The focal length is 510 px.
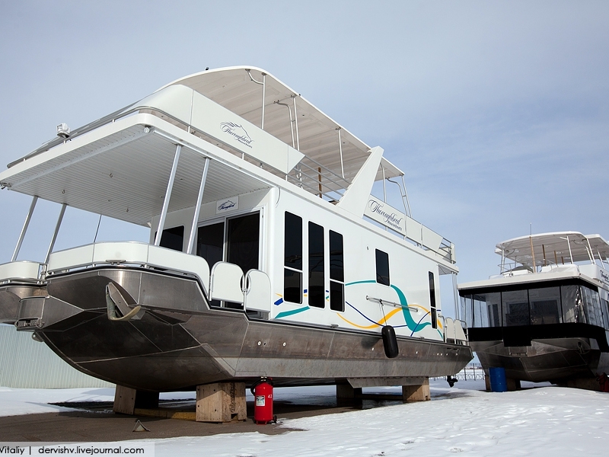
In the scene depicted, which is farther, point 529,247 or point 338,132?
point 529,247

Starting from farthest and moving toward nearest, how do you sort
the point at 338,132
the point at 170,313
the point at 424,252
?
1. the point at 424,252
2. the point at 338,132
3. the point at 170,313

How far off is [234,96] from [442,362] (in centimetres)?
861

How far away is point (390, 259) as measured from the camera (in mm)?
11742

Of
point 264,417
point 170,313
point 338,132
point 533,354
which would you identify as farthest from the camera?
point 533,354

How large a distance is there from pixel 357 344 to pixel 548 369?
10339mm

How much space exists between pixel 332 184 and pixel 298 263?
5958mm

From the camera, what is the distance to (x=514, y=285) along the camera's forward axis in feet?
60.3

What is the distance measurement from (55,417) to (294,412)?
169 inches

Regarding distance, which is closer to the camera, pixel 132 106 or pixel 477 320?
pixel 132 106

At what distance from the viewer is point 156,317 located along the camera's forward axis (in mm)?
6360

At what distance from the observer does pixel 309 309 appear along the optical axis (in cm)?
864

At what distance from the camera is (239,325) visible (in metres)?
7.14

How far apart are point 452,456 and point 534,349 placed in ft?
44.0

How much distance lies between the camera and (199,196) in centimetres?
715

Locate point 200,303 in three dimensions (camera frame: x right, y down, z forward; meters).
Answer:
(-1.34, 0.97, 6.59)

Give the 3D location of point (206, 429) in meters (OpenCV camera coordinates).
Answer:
(-1.33, 2.73, 6.95)

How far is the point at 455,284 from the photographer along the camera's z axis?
1556 centimetres

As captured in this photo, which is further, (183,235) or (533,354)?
(533,354)

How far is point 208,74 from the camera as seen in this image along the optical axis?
9318 millimetres

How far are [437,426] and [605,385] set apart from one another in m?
13.2

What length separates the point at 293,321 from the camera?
27.0 ft

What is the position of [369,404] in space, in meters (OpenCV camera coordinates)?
(1.63, 4.40, 12.88)
